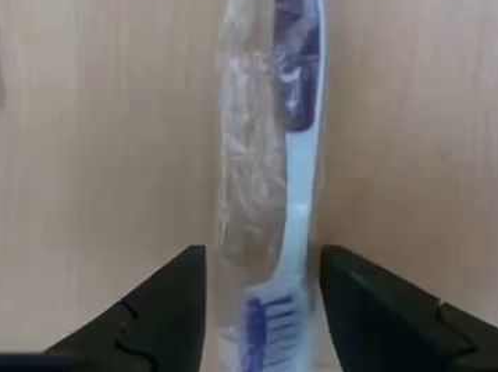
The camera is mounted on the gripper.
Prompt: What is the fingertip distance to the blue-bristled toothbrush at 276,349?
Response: Roughly 2.0 cm

